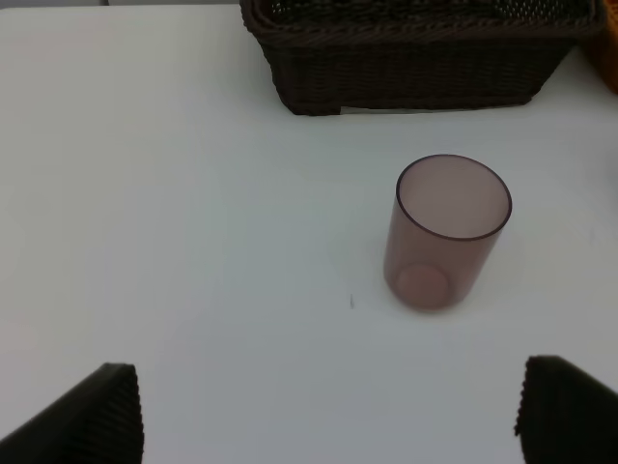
[INFO] the dark brown basket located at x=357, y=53 alignment move from the gripper axis: 3.4 cm right / 2.6 cm up
[INFO] L/R offset from the gripper to the mauve cup: 9.2 cm right
[INFO] the dark brown basket depth along approach from the fingertips: 38.6 cm
[INFO] remaining stroke from the gripper tips to the mauve cup: 26.4 cm
